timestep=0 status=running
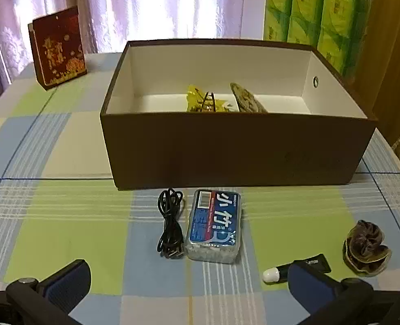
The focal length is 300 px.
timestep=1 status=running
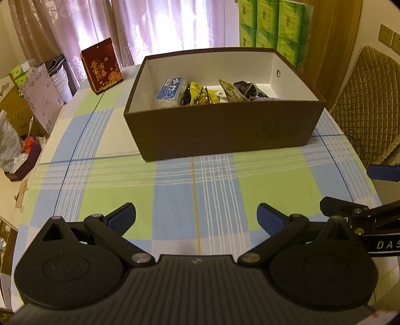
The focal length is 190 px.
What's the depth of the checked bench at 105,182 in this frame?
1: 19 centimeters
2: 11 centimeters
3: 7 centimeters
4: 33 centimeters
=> 4: 33 centimeters
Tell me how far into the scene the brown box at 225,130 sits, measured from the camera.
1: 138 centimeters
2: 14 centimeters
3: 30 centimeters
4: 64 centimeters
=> 3: 30 centimeters
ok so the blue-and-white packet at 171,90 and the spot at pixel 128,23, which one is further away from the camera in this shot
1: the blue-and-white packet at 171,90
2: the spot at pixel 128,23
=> 2: the spot at pixel 128,23
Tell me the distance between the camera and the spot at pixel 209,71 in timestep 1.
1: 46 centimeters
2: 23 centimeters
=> 1: 46 centimeters
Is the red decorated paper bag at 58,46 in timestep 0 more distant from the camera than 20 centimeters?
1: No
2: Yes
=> 2: Yes
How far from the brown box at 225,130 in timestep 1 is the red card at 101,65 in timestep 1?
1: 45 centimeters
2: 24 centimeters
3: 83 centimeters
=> 1: 45 centimeters
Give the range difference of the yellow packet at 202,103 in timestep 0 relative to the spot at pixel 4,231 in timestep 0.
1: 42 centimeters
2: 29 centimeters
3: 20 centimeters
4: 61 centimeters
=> 3: 20 centimeters
